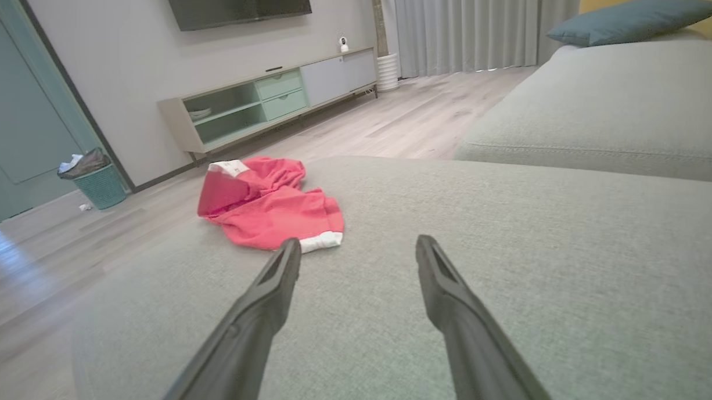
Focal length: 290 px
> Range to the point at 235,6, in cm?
About 216.7 cm.
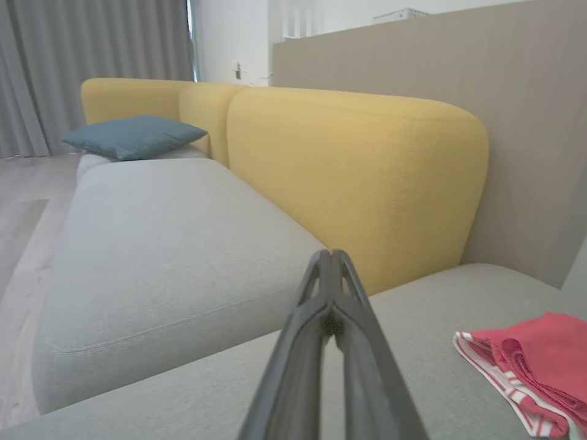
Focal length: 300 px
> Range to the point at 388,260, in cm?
About 62.3 cm.
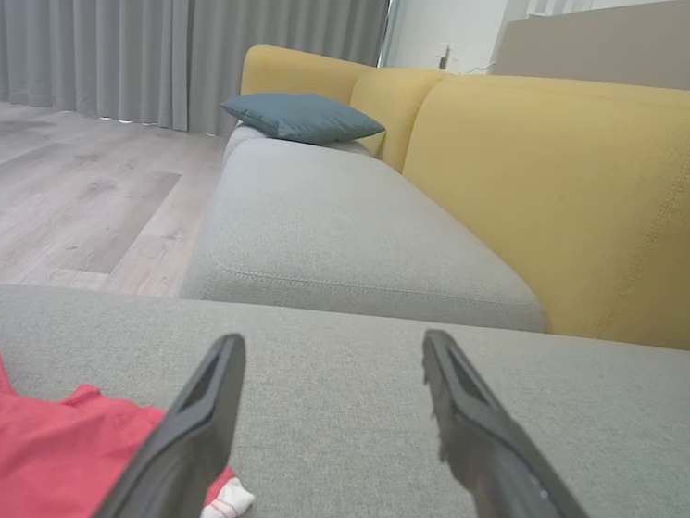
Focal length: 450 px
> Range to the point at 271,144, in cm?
About 144.7 cm.
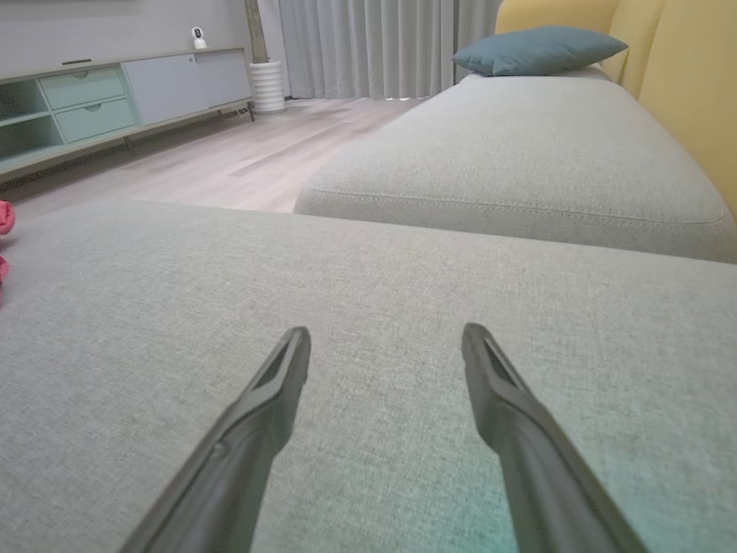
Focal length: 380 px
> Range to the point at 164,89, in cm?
About 227.4 cm.
